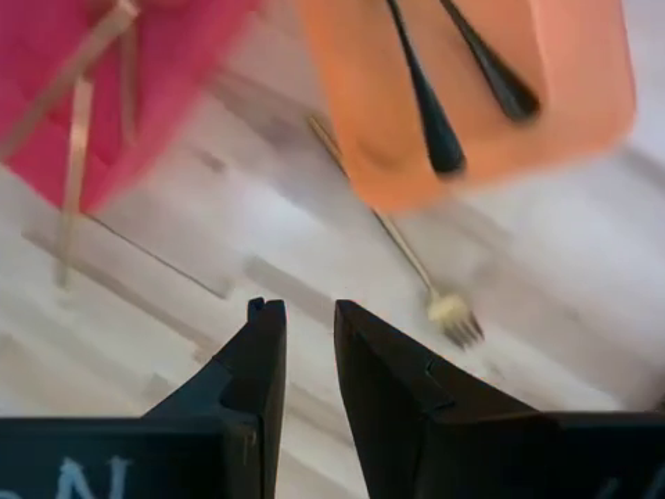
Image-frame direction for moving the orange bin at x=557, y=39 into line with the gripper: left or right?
left
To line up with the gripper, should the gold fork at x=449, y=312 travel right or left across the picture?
left
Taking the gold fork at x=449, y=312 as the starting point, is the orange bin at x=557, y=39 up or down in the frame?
up
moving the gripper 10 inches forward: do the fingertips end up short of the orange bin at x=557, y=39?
no
